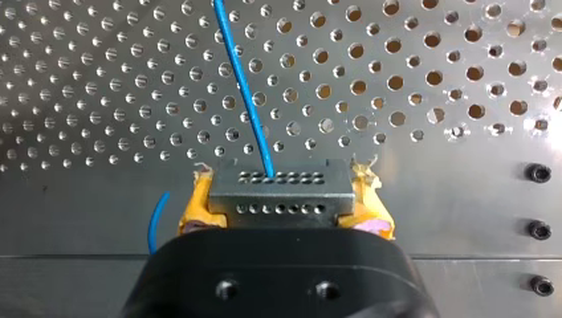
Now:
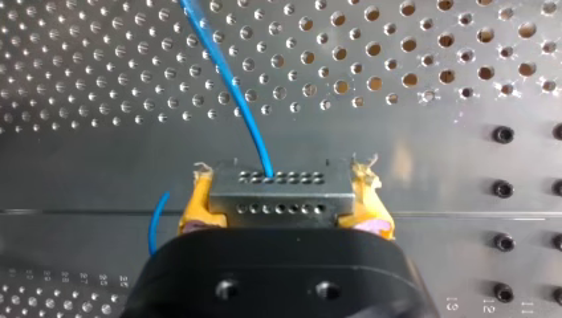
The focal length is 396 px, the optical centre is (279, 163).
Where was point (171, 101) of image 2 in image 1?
[174, 138]
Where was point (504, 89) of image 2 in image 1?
[538, 125]
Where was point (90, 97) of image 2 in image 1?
[83, 134]
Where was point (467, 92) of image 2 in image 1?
[498, 127]
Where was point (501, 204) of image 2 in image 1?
[537, 246]
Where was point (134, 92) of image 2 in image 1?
[132, 128]
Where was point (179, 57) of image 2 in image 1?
[182, 91]
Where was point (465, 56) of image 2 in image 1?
[496, 90]
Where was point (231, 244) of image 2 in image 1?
on the gripper
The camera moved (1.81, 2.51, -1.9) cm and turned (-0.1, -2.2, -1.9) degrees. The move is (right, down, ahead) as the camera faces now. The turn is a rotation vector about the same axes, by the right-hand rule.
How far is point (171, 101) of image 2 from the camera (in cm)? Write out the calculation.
In image 1: (174, 138)
Lens distortion: small
Without the rotation = (174, 138) rotated by (0.1, 2.2, 1.9) degrees = (191, 134)
Disparity in y = 134 - 101 = 33 px
Pixels from centre = 134 - 163 = -29 px
Depth = (focal length × move down - pixels from centre × move ahead) / disparity = (396 × 2.51 - (-29) × (-1.9)) / 33 = (993.96 - 55.1) / 33 = 938.86 / 33 = 28.5 cm
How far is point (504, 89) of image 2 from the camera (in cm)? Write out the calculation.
In image 1: (538, 125)
Lens distortion: small
Without the rotation = (538, 125) rotated by (0.1, 2.2, 1.9) degrees = (561, 132)
Disparity in x = 561 - 504 = 57 px
Pixels from centre = 561 - 279 = 282 px
Depth = (focal length × move right - pixels from centre × move ahead) / disparity = (396 × 1.81 - 282 × (-1.9)) / 57 = (716.76 - (-535.8)) / 57 = 1252.56 / 57 = 22.0 cm
